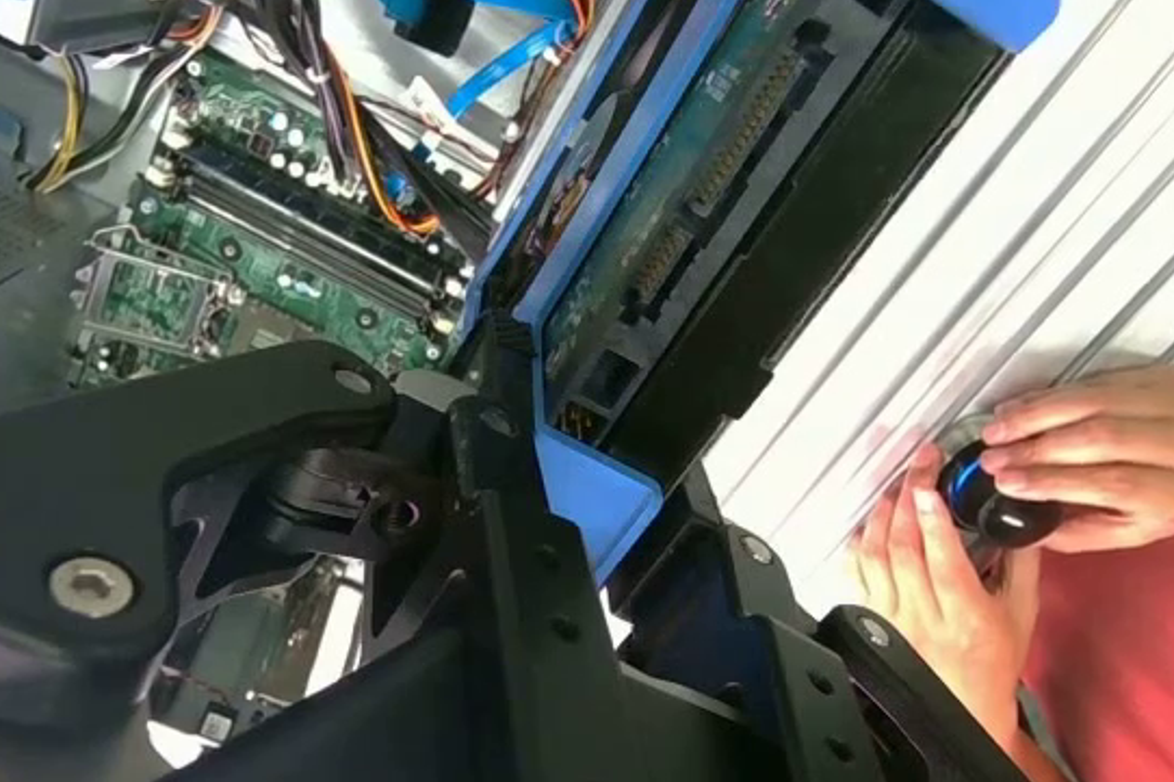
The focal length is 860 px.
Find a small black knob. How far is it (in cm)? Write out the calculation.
Pixel: (1006, 520)
Edges: (947, 465), (1040, 540)
Apparent size = sqrt((1040 - 947)**2 + (540 - 465)**2) = 119 px
Real size ~ 6.2 cm
Depth = focal length * real size / apparent size = 860 * 6.2 / 119 = 44.8 cm
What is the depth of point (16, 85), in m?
0.40
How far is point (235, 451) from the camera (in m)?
0.09
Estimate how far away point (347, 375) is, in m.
0.11
